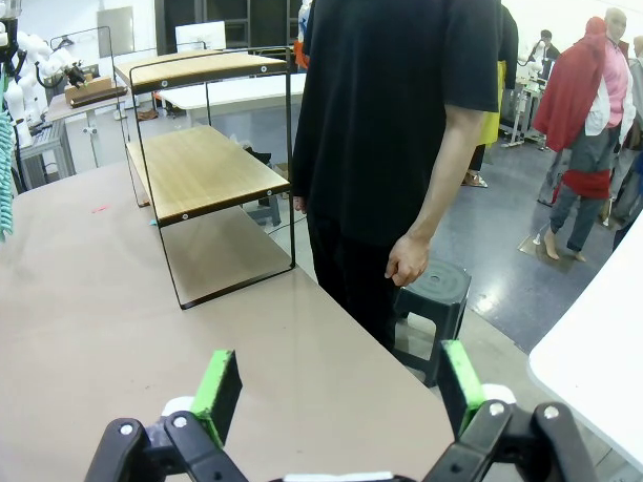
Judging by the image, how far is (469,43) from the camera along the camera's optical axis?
519mm

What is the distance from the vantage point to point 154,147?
0.716m

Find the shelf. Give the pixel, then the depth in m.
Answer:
(203, 168), 0.616 m

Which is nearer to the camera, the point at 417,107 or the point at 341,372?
the point at 341,372

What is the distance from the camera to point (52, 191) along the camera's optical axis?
3.032 feet

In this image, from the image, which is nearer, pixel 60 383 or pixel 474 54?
pixel 60 383

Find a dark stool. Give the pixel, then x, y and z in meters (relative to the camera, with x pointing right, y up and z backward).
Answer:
(429,299), at (0.369, -0.201, -1.253)

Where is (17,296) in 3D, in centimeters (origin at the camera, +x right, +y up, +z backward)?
(-58.0, -10.4, -54.9)

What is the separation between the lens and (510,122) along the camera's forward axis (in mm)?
4342

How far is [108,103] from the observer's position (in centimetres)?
194.4

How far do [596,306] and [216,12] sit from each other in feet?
24.436

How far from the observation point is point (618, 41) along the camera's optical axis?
57.97 inches

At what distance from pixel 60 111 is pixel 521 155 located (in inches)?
174.01

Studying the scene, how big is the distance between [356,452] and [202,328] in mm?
284

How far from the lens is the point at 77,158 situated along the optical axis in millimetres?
3346

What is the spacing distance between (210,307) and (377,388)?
28.2cm

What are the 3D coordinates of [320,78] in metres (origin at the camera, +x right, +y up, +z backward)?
(-0.001, 0.335, -0.731)

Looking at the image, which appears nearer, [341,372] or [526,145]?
[341,372]

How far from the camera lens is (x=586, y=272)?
2.015m
